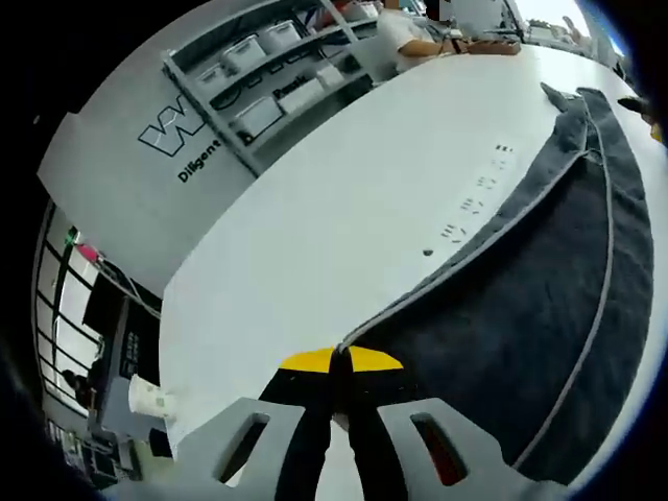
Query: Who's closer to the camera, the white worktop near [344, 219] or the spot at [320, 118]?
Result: the white worktop near [344, 219]
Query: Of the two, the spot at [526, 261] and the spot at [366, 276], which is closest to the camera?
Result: the spot at [526, 261]
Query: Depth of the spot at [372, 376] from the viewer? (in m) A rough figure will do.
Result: 0.08 m
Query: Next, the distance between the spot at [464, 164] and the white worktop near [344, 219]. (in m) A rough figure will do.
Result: 0.17 m
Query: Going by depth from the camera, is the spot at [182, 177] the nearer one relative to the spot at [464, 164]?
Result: no
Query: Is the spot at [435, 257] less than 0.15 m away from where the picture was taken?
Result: no
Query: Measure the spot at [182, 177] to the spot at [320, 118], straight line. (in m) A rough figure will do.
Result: 1.64 m
